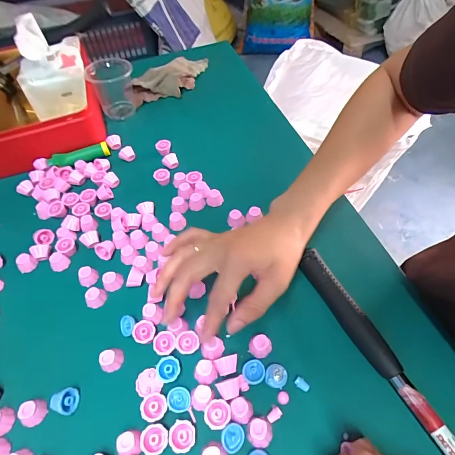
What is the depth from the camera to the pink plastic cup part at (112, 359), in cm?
29.5
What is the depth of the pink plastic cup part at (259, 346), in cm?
29.1
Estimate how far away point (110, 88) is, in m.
0.474
